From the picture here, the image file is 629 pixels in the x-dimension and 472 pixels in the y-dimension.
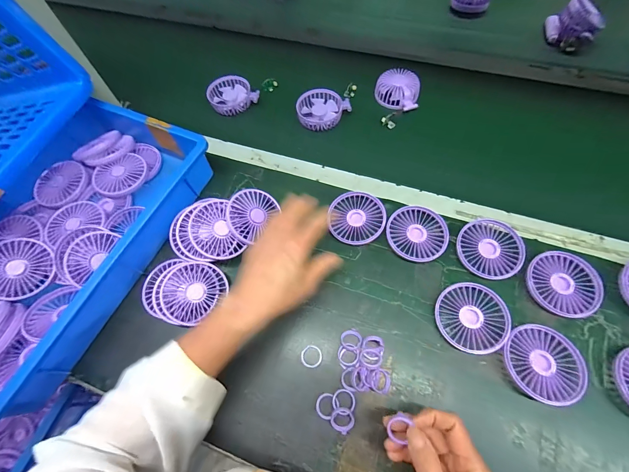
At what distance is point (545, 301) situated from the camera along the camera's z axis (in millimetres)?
384

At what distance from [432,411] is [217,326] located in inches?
9.20

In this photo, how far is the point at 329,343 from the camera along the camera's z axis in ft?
1.270

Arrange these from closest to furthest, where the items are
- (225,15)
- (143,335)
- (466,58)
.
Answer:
(143,335)
(466,58)
(225,15)

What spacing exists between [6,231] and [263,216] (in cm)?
39.8

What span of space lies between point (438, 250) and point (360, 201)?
0.449 ft

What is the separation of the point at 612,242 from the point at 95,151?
82.0cm

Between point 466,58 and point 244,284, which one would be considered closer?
point 244,284

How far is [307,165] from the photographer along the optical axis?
52.5cm

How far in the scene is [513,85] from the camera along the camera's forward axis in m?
0.639

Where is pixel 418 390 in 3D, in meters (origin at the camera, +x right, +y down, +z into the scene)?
(0.128, 0.191, 0.359)

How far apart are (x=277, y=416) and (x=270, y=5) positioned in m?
0.961

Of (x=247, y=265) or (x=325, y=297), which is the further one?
(x=325, y=297)

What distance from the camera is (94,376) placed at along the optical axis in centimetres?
39.2

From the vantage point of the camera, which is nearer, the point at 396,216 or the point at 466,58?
the point at 396,216

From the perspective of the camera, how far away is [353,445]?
34.0 centimetres

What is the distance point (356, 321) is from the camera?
397 millimetres

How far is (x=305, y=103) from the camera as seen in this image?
0.584m

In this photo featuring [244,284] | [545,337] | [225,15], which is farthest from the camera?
[225,15]

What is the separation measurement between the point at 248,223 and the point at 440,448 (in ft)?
1.138

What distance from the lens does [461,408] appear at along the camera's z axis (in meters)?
0.346

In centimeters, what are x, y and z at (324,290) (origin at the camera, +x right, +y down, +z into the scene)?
(1.5, 7.9, 41.7)

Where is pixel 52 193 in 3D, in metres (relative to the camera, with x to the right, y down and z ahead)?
(-0.435, -0.070, 0.483)
